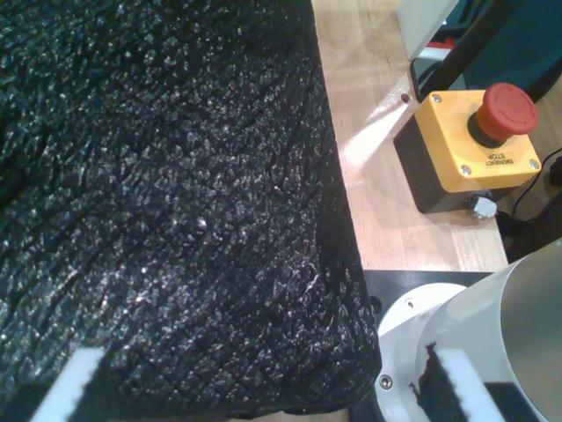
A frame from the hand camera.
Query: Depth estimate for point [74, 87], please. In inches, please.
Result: 10.5
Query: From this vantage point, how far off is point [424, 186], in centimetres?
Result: 39.0
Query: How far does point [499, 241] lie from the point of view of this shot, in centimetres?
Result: 40.8
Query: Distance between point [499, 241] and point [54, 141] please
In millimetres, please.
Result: 318
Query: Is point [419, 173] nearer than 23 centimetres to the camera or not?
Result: No
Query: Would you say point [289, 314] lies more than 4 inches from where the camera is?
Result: Yes
